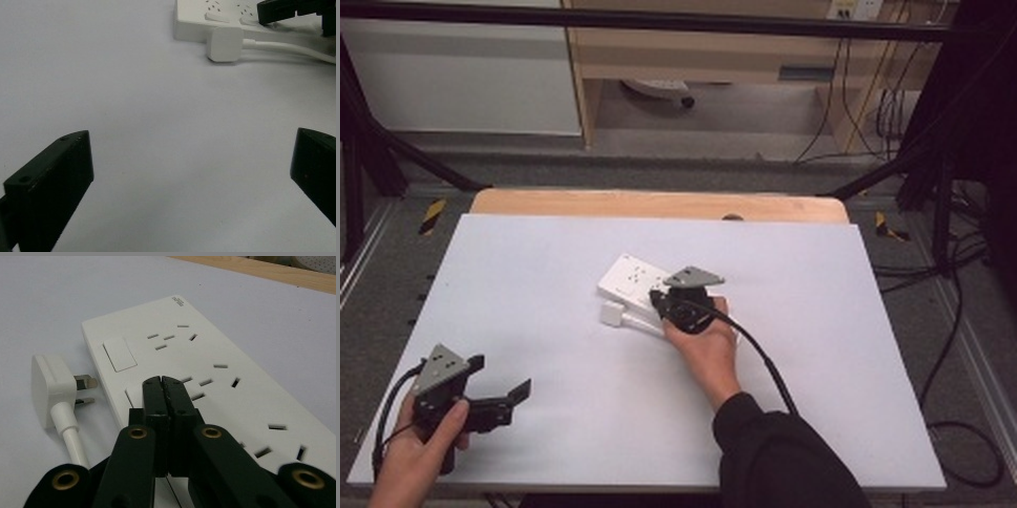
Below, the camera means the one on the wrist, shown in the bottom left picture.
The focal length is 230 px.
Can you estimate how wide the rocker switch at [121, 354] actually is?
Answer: around 1.3 centimetres
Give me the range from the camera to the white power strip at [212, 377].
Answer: around 12.6 centimetres
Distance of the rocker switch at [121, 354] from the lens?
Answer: around 14.3 centimetres
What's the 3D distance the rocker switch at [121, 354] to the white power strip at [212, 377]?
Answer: around 5.7 centimetres
